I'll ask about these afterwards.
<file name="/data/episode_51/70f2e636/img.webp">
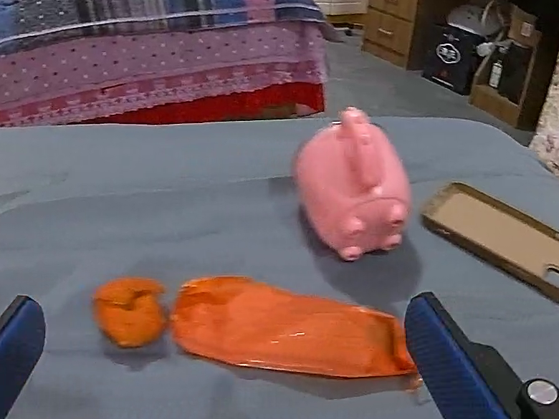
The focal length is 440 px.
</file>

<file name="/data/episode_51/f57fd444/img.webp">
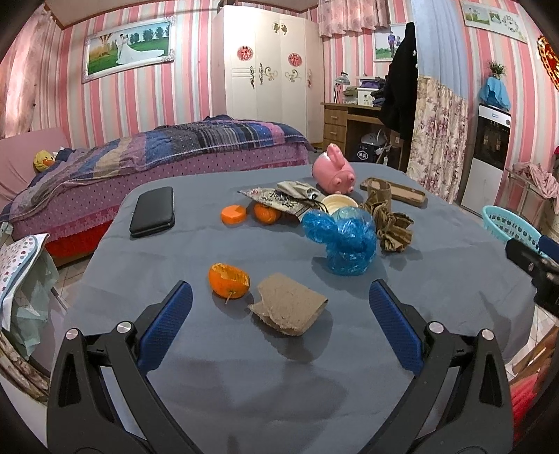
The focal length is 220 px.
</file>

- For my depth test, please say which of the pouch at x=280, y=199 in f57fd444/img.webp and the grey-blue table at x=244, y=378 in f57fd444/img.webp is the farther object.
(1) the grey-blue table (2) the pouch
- 2
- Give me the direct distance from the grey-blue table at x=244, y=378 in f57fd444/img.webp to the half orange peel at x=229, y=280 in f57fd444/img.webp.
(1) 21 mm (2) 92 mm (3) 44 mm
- 2
